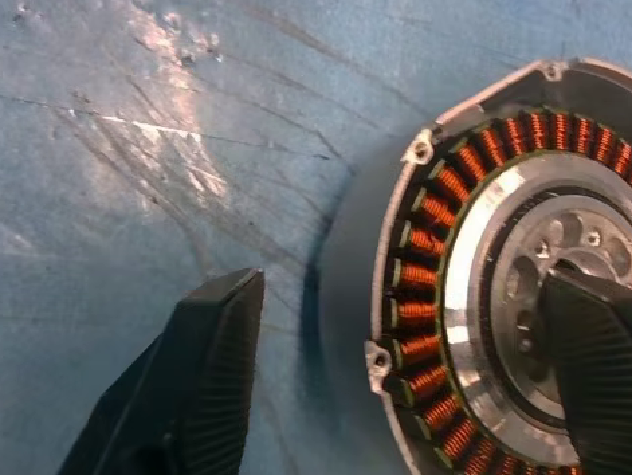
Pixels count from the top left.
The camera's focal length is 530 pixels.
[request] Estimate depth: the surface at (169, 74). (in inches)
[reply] approximately 4.3 inches
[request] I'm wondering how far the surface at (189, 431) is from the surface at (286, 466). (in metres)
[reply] approximately 0.059 metres
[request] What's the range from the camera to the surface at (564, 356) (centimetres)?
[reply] approximately 9.0 centimetres
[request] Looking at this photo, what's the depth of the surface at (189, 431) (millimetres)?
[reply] approximately 64 millimetres
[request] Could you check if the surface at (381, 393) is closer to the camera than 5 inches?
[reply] yes
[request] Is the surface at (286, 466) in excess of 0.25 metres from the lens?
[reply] no
